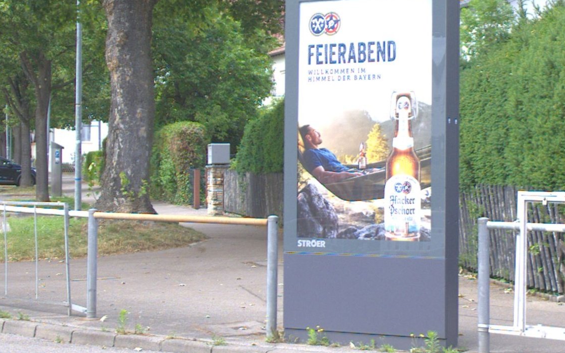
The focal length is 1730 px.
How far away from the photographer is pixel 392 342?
479 inches

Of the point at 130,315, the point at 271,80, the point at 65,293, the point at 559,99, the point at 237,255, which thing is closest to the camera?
the point at 130,315

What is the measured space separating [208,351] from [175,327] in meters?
1.07

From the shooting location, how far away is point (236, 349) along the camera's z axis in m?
12.5

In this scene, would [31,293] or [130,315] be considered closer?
[130,315]

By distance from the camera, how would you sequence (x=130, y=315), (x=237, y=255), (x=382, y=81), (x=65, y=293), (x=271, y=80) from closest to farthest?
(x=382, y=81) → (x=130, y=315) → (x=65, y=293) → (x=237, y=255) → (x=271, y=80)

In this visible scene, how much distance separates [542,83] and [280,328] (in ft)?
13.0

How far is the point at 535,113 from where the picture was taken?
15.5 metres

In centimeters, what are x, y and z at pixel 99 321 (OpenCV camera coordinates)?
(-149, 118, 1409)

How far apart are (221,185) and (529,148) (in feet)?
88.9

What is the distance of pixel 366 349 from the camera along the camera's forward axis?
1214 centimetres

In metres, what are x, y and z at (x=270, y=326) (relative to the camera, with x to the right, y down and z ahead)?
(-0.10, 1.15, 13.31)

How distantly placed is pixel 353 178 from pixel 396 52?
3.17 feet

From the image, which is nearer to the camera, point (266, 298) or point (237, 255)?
point (266, 298)

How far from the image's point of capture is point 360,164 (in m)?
12.3

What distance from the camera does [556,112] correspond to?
14.9 metres

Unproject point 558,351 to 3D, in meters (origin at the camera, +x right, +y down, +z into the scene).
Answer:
(1.91, 1.20, 11.89)

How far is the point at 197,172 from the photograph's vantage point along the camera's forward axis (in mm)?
44141

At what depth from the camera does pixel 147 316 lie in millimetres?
14455

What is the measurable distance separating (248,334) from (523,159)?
388cm

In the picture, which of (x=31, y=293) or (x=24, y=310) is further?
(x=31, y=293)

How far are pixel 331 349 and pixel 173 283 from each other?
5.55 metres

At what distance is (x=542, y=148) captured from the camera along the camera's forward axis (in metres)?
15.3
